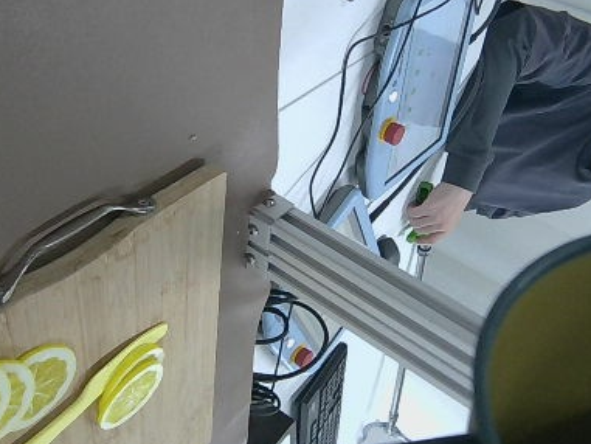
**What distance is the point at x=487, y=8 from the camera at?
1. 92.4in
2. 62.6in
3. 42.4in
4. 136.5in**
3

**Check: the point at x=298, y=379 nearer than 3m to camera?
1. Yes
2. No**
1

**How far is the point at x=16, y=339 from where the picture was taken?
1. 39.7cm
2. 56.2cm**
1

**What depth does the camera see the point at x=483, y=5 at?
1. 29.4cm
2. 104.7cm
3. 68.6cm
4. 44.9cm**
2

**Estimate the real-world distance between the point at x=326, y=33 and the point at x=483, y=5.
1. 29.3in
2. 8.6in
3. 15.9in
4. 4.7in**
3

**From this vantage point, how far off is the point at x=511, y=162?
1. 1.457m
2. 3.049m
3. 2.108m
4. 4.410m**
1

